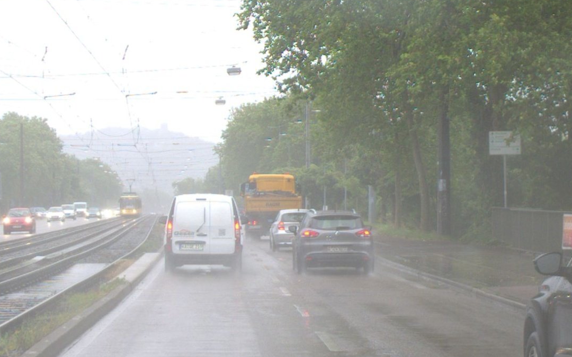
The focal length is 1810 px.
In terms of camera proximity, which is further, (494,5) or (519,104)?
(519,104)

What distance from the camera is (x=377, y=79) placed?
71437 millimetres

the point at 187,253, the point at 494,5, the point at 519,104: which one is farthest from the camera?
the point at 519,104

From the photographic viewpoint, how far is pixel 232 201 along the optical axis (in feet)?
130

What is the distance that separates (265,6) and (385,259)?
22.0m

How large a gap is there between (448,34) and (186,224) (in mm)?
15676

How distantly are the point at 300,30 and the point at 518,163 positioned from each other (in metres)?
8.67

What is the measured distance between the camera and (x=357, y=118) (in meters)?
74.8

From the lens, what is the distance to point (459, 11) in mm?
53161

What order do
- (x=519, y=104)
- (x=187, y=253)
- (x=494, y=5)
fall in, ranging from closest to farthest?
(x=187, y=253) < (x=494, y=5) < (x=519, y=104)

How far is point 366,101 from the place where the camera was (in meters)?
75.1

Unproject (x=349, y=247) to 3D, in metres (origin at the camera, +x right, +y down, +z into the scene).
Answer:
(1.38, 1.48, 39.33)

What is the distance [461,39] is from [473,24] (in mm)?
608

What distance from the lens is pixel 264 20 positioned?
6048cm

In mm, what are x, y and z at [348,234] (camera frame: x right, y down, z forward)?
(1366, 1206, 39479)

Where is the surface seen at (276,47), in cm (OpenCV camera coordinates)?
(-34, -458, 6412)

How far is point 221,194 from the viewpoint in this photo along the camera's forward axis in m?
39.7

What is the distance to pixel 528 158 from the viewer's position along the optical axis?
6368 cm

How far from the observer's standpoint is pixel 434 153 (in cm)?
7318

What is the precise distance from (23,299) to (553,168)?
29206mm

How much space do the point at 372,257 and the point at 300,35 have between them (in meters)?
23.4

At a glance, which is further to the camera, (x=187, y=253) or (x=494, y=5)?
(x=494, y=5)
